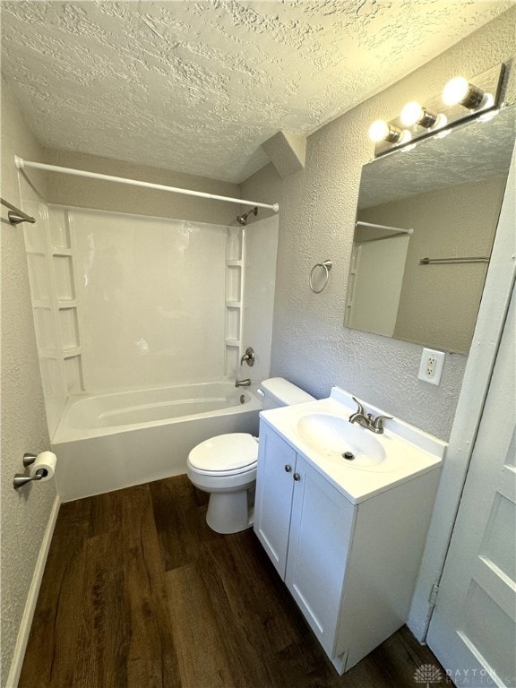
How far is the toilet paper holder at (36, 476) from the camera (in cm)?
108.0
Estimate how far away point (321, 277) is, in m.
1.604
